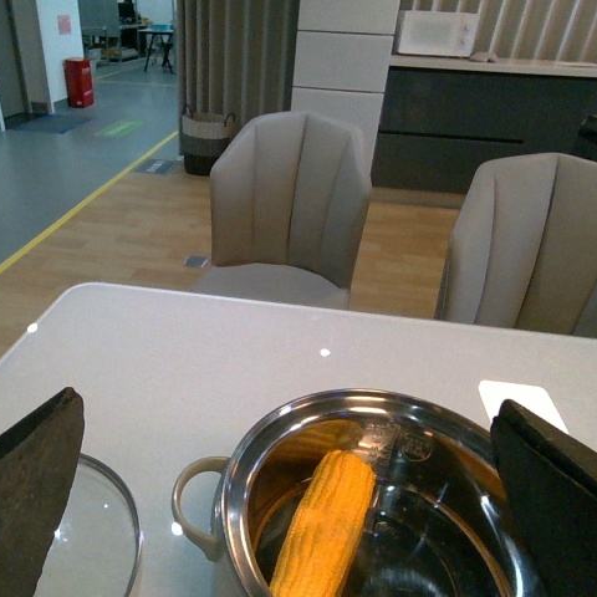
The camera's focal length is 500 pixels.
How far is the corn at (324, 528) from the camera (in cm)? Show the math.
Real size ≈ 5.2 cm
Edges: (292, 517), (359, 540)
Size in pixels = √((359 − 292)² + (540 − 517)²) = 71 px
Distance = focal length × real size / size in pixels = 500 × 5.2 / 71 = 36.6 cm
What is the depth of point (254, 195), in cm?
147.3
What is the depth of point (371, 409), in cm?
41.7
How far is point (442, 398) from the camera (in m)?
0.643
